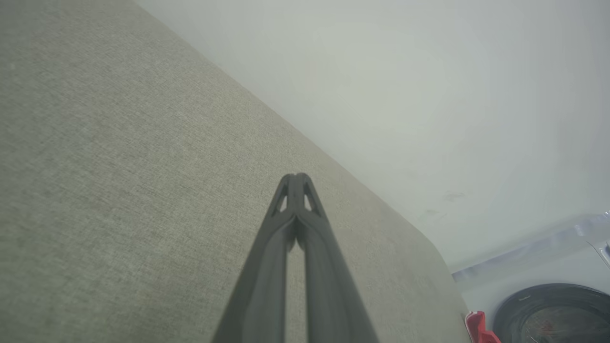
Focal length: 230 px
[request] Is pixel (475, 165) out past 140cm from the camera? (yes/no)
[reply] No.
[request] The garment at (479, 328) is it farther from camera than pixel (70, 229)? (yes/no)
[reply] Yes.
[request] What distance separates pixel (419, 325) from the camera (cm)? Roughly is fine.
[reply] About 33cm.
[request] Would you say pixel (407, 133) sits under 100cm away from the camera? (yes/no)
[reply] Yes.
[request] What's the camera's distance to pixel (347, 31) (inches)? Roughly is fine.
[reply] The camera is 20in from pixel (347, 31).
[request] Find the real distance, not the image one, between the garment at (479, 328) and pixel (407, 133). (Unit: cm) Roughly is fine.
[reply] Straight line: 47cm.
